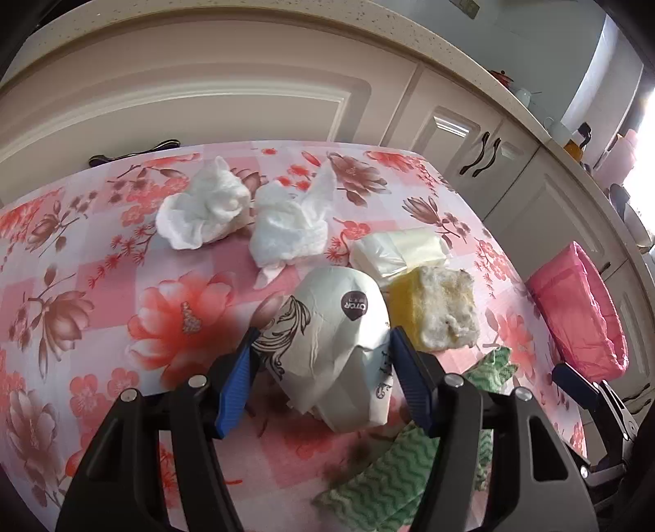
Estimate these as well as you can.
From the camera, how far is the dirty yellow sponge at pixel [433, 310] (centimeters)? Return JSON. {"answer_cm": 14.4}
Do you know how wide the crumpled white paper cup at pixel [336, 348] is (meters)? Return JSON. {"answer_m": 0.059}
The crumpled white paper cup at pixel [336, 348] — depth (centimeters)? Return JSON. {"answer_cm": 10.0}
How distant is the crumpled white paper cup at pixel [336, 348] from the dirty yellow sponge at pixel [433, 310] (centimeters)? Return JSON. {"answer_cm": 7.7}
